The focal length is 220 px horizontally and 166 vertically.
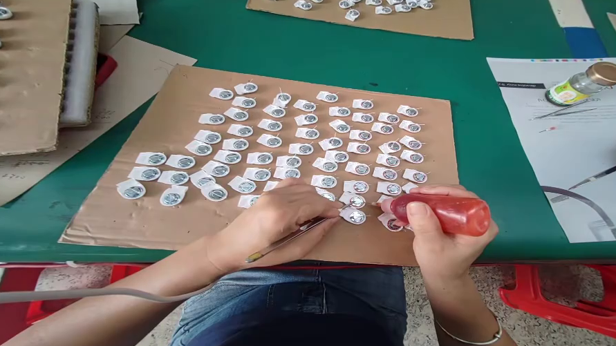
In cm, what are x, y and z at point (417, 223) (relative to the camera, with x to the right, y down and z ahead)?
(8.5, 5.2, 15.7)

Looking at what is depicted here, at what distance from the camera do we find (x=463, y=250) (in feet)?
0.518

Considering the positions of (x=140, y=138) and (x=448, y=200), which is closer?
(x=448, y=200)

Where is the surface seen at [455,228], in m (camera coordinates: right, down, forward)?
(0.109, 0.054, 0.146)

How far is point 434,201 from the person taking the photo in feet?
0.523

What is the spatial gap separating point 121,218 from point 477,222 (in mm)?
332

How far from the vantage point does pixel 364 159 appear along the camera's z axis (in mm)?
273

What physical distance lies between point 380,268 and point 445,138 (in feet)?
1.063

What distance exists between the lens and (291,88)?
0.322 metres

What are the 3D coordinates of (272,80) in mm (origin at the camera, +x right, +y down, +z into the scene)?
(-51, -180, 323)

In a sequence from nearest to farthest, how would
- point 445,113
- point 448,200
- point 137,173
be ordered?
1. point 448,200
2. point 137,173
3. point 445,113

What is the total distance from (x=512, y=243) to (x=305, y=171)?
28.5cm

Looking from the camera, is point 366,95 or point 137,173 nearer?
point 137,173

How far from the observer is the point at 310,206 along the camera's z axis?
0.573 ft

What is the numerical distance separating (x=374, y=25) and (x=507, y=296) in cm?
145.8

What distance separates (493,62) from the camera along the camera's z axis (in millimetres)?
341

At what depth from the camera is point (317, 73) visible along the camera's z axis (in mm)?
346

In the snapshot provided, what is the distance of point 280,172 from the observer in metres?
0.265

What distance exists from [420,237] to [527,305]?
1.246m

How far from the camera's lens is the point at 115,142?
297 mm

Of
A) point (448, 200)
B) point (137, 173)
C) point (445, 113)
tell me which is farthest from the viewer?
point (445, 113)

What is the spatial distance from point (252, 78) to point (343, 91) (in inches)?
5.30
